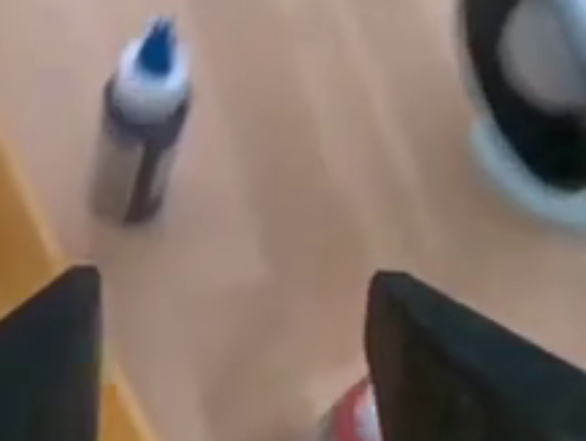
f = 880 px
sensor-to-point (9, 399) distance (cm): 6.9
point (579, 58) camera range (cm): 36.9
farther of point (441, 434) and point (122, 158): point (122, 158)
